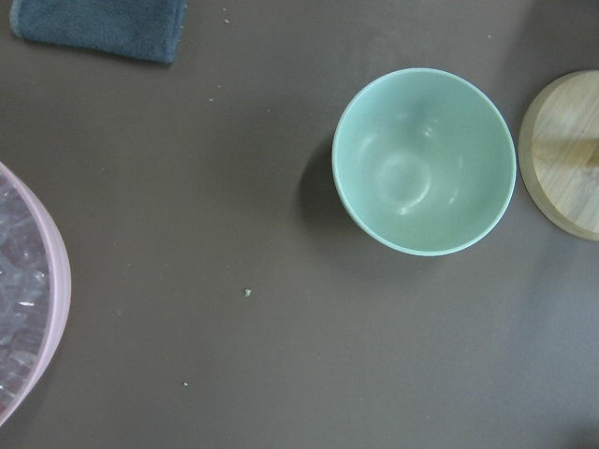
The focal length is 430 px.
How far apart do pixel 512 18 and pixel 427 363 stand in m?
0.310

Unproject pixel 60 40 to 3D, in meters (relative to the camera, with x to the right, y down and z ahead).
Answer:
(-0.184, -0.140, 0.330)

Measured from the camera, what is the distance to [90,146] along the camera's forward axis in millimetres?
335

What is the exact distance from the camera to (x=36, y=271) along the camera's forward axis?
262 millimetres

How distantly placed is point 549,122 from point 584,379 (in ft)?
0.719

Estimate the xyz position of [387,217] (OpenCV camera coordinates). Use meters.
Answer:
(0.068, -0.004, 0.338)

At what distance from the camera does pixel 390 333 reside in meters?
0.348

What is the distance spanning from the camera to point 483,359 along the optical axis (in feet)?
1.161

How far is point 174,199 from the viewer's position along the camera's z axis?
13.32 inches

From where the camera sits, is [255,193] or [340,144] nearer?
[340,144]

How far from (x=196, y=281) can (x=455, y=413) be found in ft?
0.763

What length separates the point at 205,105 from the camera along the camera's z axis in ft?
1.139

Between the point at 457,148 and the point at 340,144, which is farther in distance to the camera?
the point at 457,148

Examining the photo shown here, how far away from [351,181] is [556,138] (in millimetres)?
187

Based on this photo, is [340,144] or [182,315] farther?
[182,315]

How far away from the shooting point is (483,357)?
0.354m

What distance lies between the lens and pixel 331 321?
0.343 m

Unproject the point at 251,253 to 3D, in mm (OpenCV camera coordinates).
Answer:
(-39, 24, 341)

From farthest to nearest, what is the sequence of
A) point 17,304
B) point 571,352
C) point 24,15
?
point 571,352
point 24,15
point 17,304

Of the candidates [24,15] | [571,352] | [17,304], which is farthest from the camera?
[571,352]

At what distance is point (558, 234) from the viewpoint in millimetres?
371

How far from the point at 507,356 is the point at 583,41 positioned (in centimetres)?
29.0

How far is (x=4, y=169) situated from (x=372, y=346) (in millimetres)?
277
